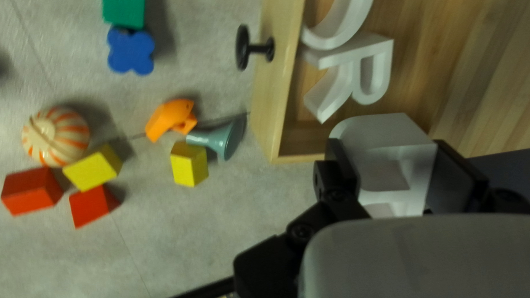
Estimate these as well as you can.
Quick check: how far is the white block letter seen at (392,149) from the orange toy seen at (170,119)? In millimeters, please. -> 232mm
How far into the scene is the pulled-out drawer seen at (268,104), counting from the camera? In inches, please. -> 8.9in
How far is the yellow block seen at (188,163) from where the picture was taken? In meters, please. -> 0.331m
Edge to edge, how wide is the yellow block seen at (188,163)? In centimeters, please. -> 4.0cm
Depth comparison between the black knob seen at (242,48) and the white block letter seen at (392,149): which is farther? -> the black knob
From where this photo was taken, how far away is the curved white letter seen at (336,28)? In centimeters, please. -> 22.1cm
